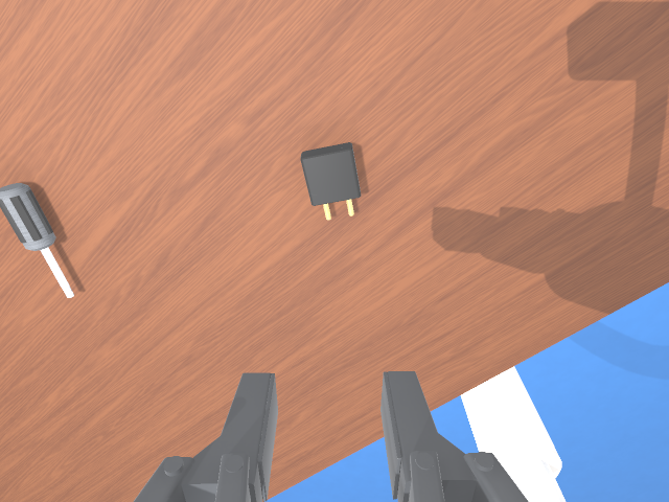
- Looking at the gripper, is the point at 136,400 off to its left or its right?
- left
- Estimate how far the charger at pixel 331,176 sits to the left or right of the gripper tips.
- right by 3 mm
- Which is nearer the gripper: the screwdriver at pixel 31,226, or the point at 177,217?
- the point at 177,217
